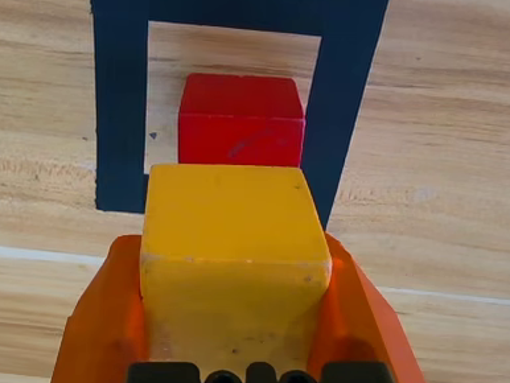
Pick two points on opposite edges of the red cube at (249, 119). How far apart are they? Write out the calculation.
Physical span ≈ 3.9 cm
Endpoints: (178, 117), (304, 122)
Span in the image = √((304 − 178)² + (122 − 117)²) = 126 px
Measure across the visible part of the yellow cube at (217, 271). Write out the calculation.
Physical span ≈ 4.4 cm
Endpoints: (140, 271), (330, 271)
Span in the image = 330 − 140 = 190 px
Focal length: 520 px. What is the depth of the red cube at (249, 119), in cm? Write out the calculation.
Depth = focal length × physical span / span in the image = 520 × 3.9 / 126 = 16.1 cm
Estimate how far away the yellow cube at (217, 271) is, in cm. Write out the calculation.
Depth = focal length × physical span / span in the image = 520 × 4.4 / 190 = 12.0 cm
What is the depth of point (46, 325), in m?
0.271
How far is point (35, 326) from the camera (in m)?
0.272
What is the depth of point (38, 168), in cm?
22.0
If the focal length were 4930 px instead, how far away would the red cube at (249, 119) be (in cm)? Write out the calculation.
Depth = focal length × physical span / span in the image = 4930 × 3.9 / 126 = 152.6 cm
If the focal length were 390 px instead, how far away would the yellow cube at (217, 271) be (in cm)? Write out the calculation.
Depth = focal length × physical span / span in the image = 390 × 4.4 / 190 = 9.0 cm
